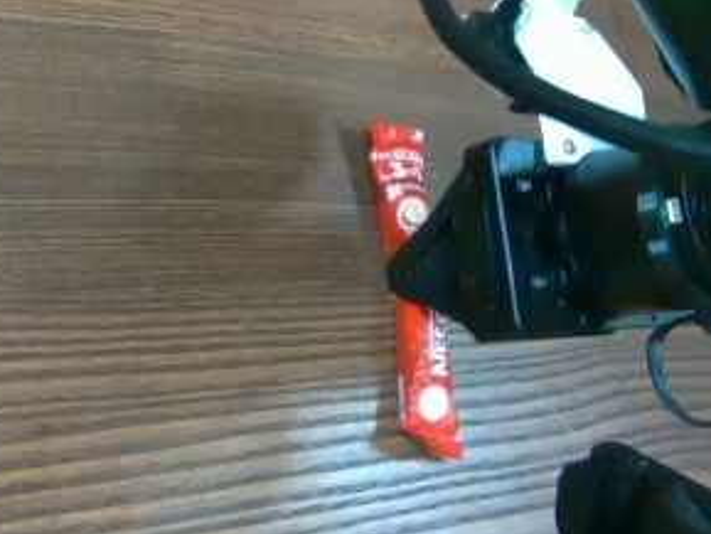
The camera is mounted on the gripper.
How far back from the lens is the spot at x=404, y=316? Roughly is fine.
about 14 in
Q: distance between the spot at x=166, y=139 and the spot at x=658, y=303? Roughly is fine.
about 7 in
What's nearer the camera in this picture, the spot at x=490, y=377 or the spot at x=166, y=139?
the spot at x=166, y=139
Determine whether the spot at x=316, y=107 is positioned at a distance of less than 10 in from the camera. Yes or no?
no
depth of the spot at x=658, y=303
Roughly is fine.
about 10 in
